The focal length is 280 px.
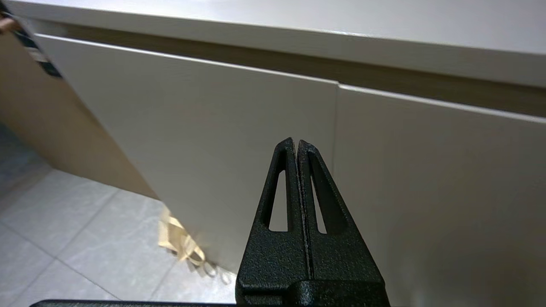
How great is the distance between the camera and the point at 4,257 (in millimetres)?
1314

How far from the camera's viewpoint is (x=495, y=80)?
215 millimetres

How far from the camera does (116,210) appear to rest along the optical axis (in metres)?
1.357

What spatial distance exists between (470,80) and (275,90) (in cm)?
18.2

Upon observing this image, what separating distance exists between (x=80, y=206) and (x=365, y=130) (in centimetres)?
159.2

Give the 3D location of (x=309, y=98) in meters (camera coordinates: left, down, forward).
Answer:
(-0.038, -0.064, 0.299)

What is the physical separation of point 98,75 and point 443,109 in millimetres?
496

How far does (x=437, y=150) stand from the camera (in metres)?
0.274

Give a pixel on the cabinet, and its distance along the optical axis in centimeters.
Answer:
[239,140], 41.7 centimeters

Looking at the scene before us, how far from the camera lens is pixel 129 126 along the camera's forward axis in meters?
0.550

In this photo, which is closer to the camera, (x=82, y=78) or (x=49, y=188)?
(x=82, y=78)

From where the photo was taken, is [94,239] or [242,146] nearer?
[242,146]

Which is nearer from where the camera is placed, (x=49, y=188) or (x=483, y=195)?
(x=483, y=195)

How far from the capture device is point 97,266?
1207 mm

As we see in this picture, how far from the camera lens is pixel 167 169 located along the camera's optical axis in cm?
63.3

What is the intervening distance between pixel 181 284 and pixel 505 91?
117.8 centimetres

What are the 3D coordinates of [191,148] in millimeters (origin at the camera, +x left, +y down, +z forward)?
(149, -16, 502)

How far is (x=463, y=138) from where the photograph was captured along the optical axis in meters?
0.253
